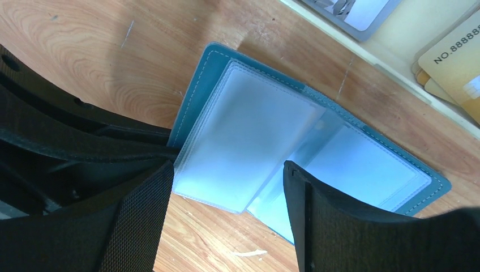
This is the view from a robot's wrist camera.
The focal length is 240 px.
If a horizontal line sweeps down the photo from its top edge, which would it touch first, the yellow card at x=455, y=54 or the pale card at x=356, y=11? the pale card
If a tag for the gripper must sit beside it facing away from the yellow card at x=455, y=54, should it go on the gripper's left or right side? left
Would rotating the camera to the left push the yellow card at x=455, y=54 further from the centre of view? yes
